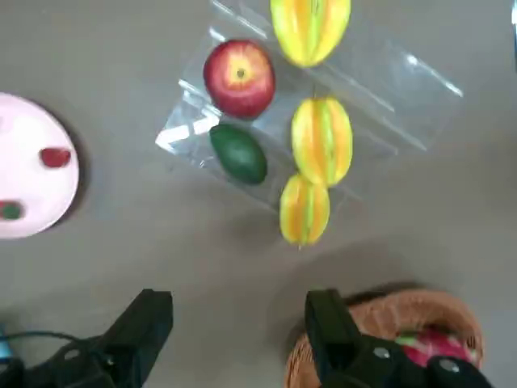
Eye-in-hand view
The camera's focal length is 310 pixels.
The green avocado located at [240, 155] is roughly 0.05 metres across.
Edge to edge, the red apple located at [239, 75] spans 0.07 metres.
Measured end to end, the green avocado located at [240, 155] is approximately 0.09 metres.
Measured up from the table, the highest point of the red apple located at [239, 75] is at 0.16 metres.
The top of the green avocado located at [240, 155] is 0.08 metres above the table.
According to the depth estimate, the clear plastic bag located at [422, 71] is 0.36 metres from the camera.
